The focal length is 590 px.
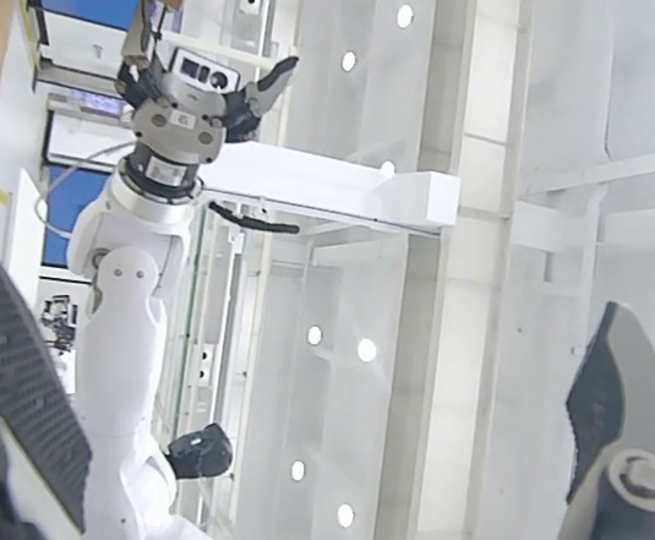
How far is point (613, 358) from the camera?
0.320 ft

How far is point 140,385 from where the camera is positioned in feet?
1.766

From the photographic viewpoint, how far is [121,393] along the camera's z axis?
53.2 centimetres

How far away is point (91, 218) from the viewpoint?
51.0 cm

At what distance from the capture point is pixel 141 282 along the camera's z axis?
52.0 centimetres

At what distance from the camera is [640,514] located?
74mm

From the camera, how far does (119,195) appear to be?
49.1 cm

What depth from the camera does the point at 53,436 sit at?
0.328 feet
